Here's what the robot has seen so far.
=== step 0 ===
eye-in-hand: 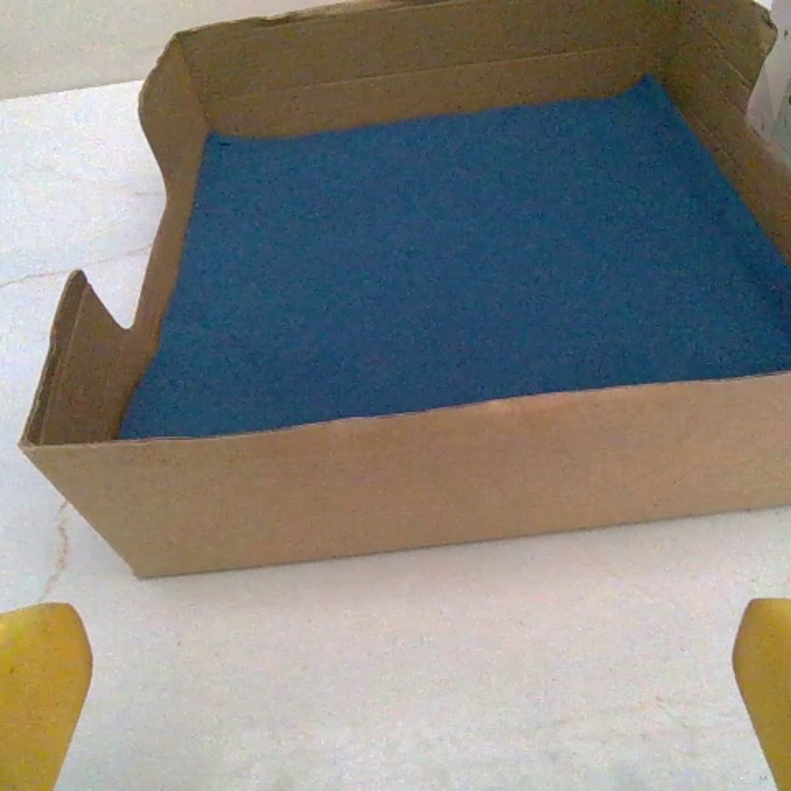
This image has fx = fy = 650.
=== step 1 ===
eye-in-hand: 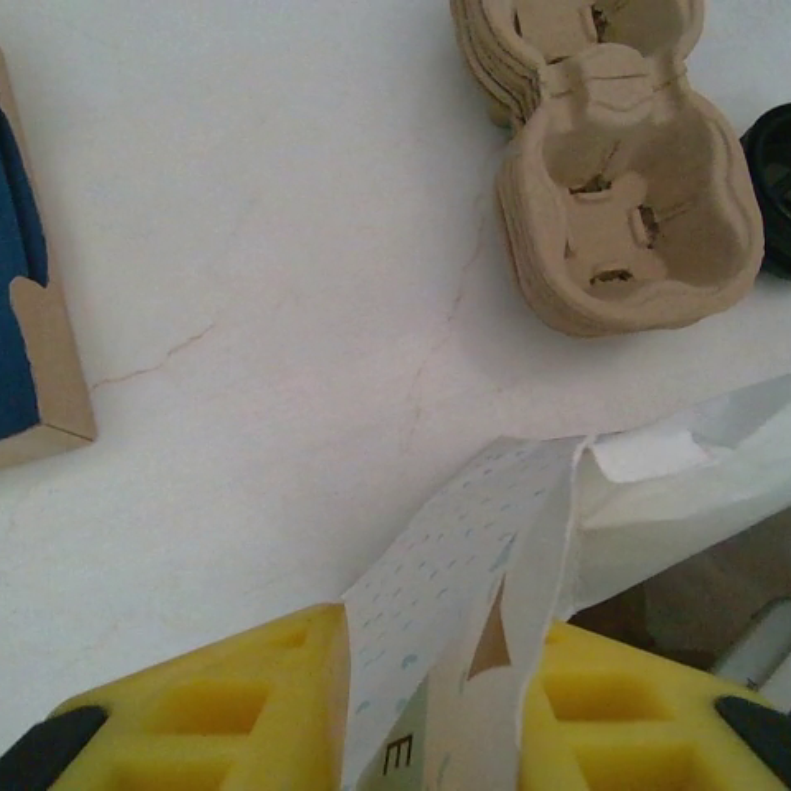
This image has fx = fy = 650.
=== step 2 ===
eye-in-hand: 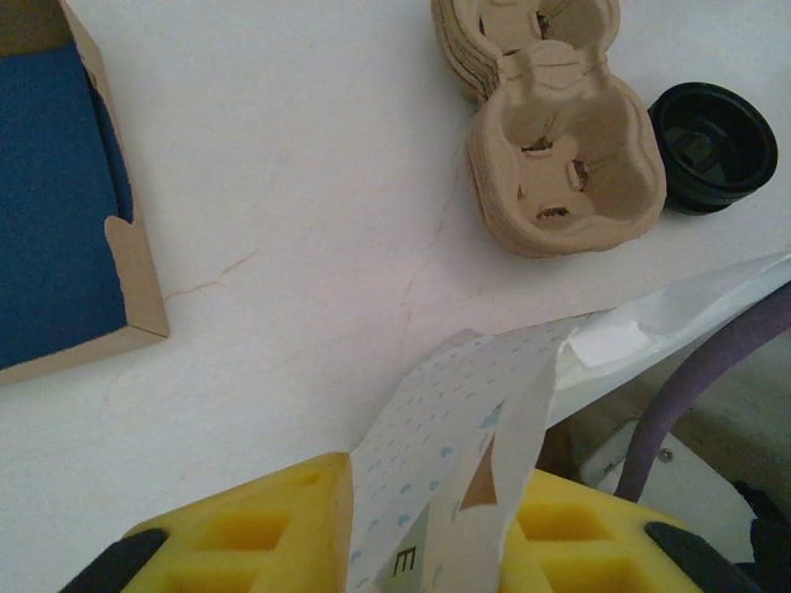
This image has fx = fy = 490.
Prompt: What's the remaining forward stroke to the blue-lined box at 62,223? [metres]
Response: 0.214

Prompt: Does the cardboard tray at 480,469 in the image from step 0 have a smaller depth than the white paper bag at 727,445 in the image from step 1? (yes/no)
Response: No.

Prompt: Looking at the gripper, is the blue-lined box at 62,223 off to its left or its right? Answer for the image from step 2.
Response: left

